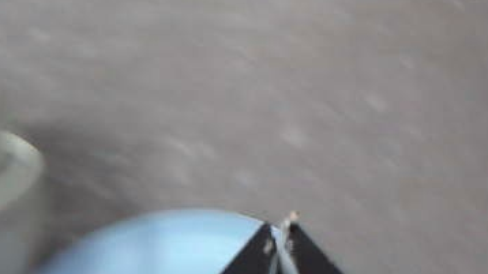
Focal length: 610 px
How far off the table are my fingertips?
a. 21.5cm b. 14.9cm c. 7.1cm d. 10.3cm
a

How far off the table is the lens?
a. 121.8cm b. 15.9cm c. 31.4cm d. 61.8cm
c

